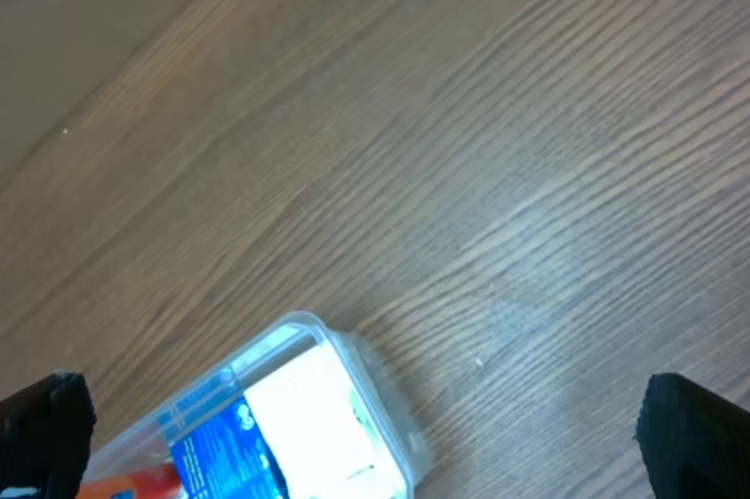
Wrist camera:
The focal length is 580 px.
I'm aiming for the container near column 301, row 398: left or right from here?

Left

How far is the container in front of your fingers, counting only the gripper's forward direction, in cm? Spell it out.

Twenty-three centimetres

